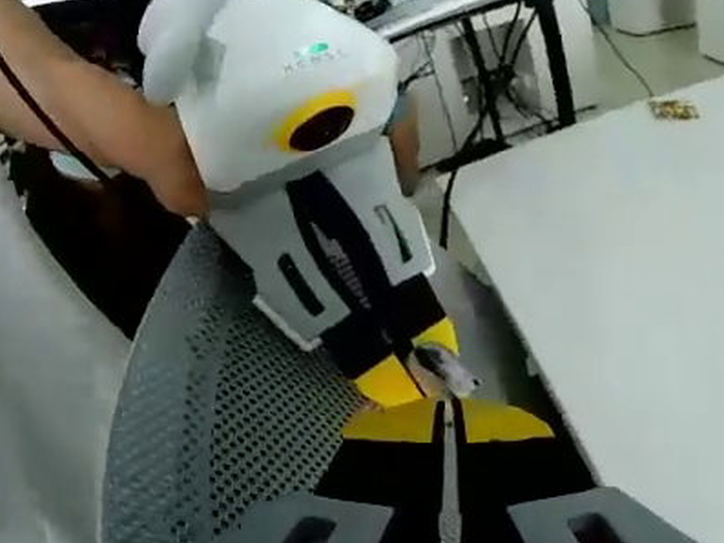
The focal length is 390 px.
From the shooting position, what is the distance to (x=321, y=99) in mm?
101

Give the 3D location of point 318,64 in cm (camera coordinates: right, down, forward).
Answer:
(-1.4, -5.5, 9.4)

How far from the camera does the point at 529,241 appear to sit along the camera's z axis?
11.84 inches

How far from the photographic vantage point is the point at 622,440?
0.164 metres

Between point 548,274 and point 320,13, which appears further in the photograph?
point 548,274

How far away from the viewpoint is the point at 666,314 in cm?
19.7

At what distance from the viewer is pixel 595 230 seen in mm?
276

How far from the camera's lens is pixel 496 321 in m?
0.271

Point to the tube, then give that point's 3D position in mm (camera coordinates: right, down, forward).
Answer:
(449, 376), at (33, 42, 147)

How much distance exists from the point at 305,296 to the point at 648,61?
3056mm

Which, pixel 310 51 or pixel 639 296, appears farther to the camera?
pixel 639 296

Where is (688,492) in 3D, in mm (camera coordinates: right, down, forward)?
(158, 126, 122)

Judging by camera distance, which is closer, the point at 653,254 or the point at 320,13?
the point at 320,13

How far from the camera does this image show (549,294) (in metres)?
0.257

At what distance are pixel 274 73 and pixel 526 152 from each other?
0.380 metres

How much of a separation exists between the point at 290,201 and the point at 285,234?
0.54 inches

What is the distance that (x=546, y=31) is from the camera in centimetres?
51.6

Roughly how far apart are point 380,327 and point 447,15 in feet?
1.257
